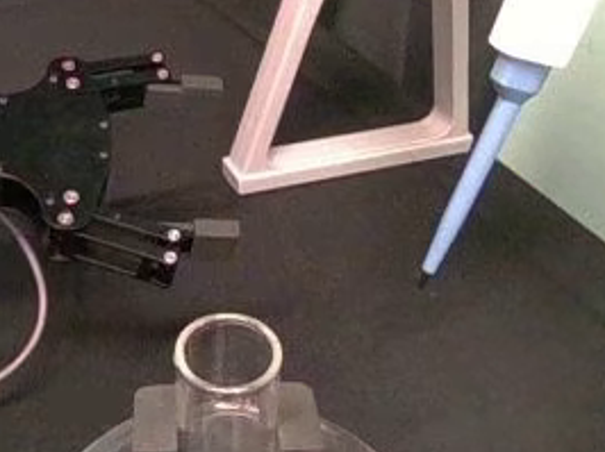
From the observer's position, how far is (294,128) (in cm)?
60.6

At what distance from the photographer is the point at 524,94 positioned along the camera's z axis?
13.56 inches

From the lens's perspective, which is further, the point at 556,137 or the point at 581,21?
the point at 556,137

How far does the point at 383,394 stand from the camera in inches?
16.69

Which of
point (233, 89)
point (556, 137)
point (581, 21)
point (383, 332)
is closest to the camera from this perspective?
point (581, 21)

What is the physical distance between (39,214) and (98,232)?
25 mm

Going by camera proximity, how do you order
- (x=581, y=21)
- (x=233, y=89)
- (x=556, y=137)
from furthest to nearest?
1. (x=556, y=137)
2. (x=233, y=89)
3. (x=581, y=21)

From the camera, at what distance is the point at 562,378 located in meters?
0.45

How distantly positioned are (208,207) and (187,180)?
2.9 cm

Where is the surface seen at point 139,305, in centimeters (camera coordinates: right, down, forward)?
(-8.1, 4.0, 44.5)

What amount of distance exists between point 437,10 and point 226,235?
0.834 ft

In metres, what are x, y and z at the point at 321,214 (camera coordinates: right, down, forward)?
(0.010, -0.007, 0.529)

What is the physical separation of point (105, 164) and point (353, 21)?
58.6 cm

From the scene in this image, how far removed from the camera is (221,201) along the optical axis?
1.727ft

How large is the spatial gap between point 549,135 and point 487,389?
578 millimetres

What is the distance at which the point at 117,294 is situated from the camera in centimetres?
44.8

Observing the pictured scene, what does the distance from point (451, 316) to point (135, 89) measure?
0.20 m

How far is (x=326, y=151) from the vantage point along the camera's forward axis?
1.847ft

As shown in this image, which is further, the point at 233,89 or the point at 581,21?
the point at 233,89

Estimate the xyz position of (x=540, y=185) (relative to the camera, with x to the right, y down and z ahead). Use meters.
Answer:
(0.245, -0.045, 0.990)

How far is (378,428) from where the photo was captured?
1.335ft

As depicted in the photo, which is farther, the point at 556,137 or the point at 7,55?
the point at 556,137

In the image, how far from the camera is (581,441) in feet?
1.37
